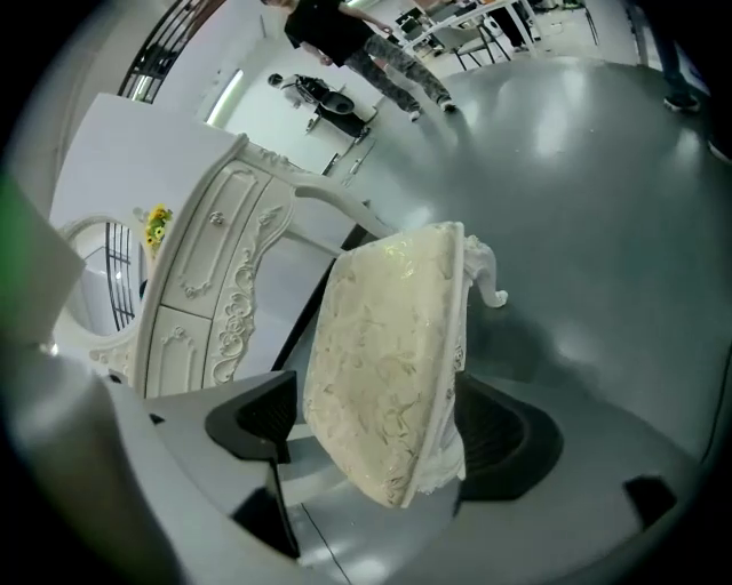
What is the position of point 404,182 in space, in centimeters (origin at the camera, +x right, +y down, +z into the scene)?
(22.1, -70.7, 101.5)

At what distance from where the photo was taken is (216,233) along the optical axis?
0.296 metres

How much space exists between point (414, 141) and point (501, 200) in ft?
3.433

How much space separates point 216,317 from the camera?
28.9 cm

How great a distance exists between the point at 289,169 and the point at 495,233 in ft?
2.279

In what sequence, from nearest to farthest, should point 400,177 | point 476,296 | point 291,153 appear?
point 476,296 < point 400,177 < point 291,153

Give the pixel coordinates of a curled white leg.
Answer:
(491,275)

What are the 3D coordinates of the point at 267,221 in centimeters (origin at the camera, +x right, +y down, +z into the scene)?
(-24.5, -16.5, 36.1)

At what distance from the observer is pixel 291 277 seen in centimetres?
112.1

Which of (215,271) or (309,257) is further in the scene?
(309,257)

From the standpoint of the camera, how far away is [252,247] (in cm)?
34.5

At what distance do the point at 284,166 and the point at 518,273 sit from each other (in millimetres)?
761

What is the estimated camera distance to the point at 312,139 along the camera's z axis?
2497 millimetres

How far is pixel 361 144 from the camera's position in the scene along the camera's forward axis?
211.5 centimetres

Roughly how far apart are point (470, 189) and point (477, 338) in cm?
62.2

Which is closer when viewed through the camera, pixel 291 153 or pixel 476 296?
pixel 476 296

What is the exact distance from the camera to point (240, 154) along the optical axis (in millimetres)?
324

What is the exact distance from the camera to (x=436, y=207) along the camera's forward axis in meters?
0.750
